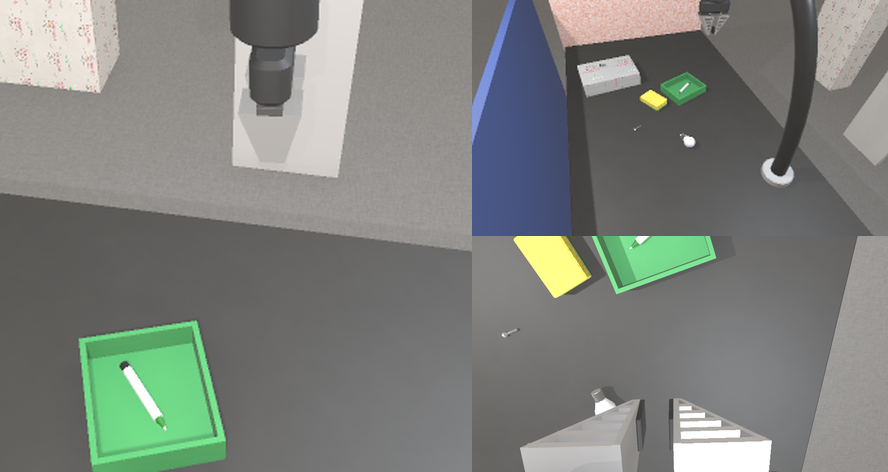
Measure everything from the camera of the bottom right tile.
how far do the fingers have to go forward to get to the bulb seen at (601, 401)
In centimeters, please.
about 27.7 cm
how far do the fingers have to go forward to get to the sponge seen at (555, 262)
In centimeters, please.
about 26.5 cm
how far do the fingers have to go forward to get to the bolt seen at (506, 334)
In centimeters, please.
about 29.9 cm
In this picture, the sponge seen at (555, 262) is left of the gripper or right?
left
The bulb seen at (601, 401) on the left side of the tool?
yep
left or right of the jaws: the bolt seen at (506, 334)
left
